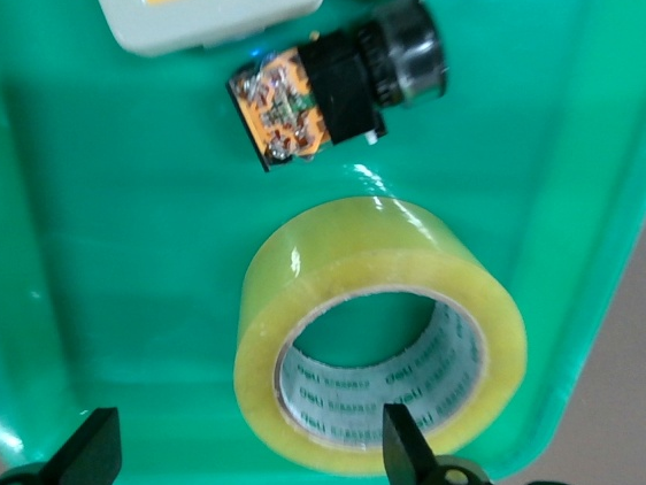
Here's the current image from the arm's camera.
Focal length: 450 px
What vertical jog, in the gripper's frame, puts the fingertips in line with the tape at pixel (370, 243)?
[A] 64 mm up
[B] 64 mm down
[A]

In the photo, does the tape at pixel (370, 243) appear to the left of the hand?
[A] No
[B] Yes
[A]

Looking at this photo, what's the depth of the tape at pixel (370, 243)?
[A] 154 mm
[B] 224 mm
[A]

